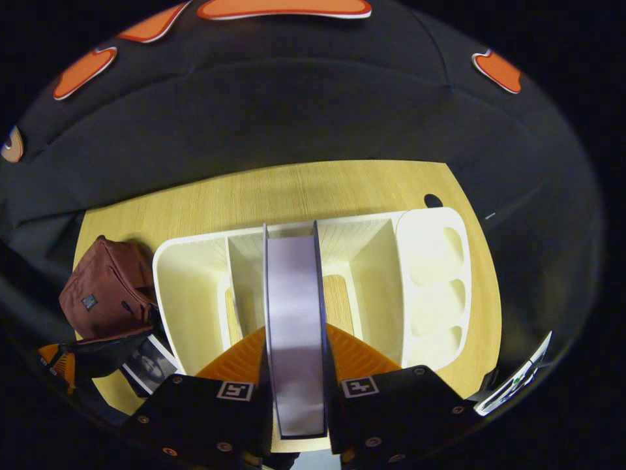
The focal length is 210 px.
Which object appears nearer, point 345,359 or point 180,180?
point 345,359

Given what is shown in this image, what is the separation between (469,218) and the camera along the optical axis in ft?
1.49

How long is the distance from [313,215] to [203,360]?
0.35 metres

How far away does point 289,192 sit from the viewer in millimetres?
437

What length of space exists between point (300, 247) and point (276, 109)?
23.7 centimetres

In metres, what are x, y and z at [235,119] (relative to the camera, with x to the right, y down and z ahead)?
(-0.105, -0.192, 0.251)

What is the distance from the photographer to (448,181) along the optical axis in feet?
1.64

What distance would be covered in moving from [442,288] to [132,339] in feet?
1.33

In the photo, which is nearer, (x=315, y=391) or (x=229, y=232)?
(x=315, y=391)

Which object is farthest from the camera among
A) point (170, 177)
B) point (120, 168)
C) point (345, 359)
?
point (170, 177)

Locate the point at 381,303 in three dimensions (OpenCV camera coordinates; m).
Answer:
(0.090, 0.099, 0.253)

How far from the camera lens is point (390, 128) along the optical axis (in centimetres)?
32.7

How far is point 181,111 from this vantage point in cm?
19.8

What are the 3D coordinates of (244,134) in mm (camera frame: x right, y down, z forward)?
(-104, -186, 294)

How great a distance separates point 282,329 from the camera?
0.12 m

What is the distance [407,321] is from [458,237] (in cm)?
12.8

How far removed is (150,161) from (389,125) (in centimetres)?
44.3

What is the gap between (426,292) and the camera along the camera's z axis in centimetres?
20.7

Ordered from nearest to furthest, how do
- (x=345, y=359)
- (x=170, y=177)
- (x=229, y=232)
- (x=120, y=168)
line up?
1. (x=345, y=359)
2. (x=229, y=232)
3. (x=120, y=168)
4. (x=170, y=177)

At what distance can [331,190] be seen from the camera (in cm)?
44.7

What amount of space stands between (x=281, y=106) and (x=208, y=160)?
194 mm

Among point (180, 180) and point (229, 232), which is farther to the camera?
point (180, 180)

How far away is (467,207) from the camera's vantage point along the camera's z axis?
18.46 inches
